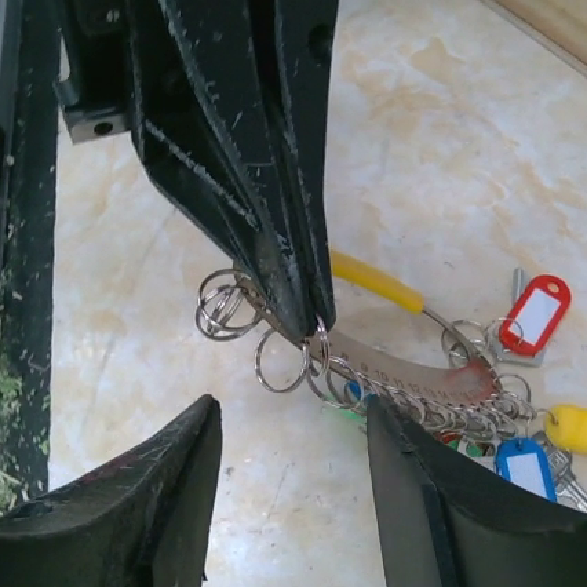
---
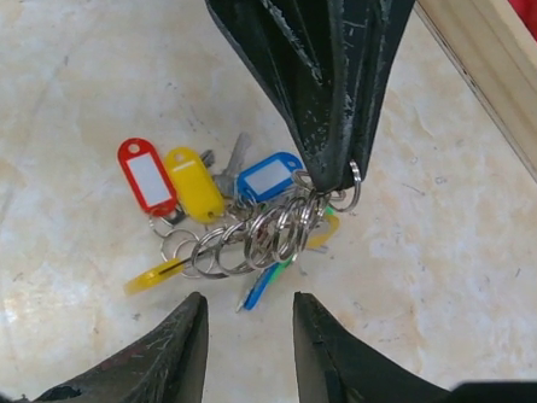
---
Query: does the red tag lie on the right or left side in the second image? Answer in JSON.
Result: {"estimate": "left"}
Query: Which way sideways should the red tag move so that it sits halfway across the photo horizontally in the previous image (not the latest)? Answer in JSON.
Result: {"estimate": "left"}
